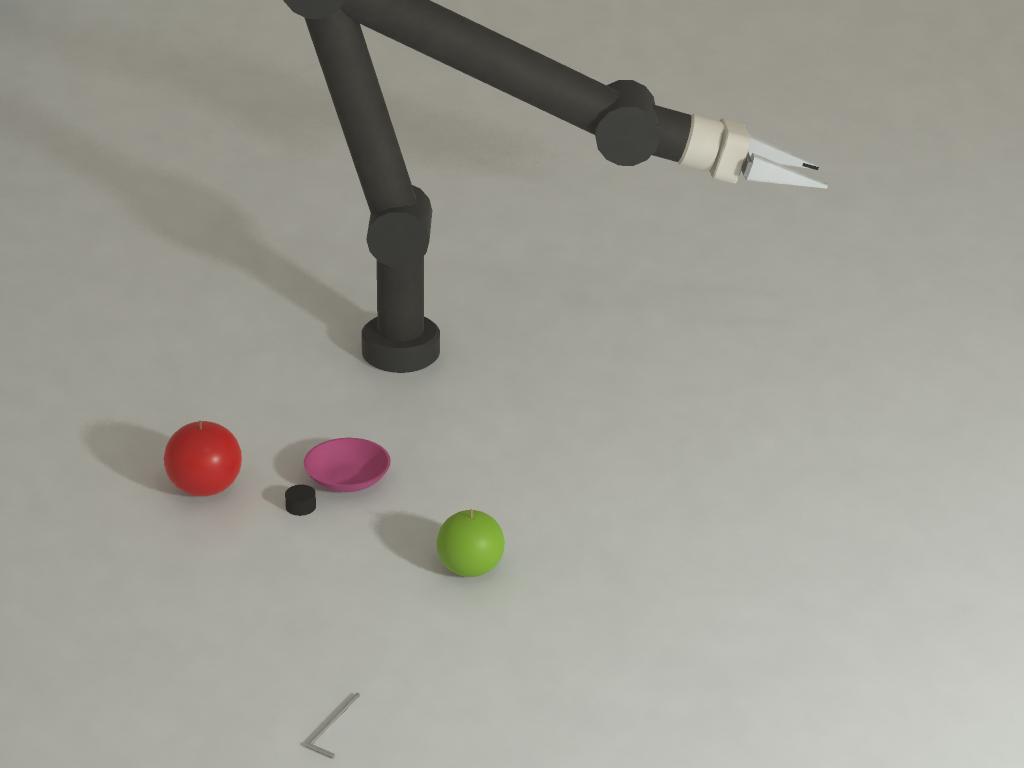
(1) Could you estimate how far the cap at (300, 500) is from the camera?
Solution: Approx. 1.97 metres
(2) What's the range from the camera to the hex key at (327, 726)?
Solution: Approx. 1.69 metres
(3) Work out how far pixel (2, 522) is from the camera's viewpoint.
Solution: Approx. 1.96 metres
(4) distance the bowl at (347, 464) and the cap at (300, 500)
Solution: Approx. 0.10 metres
